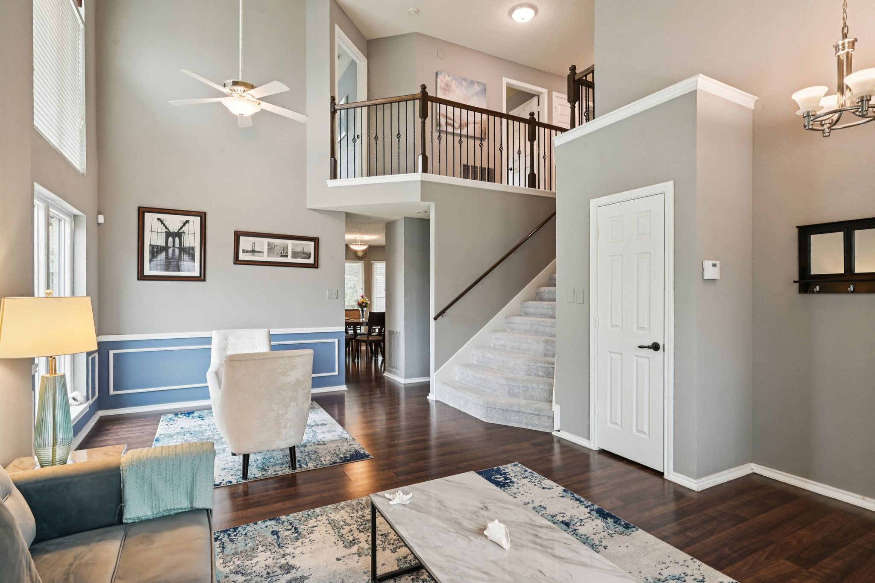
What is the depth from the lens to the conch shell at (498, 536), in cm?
162.0
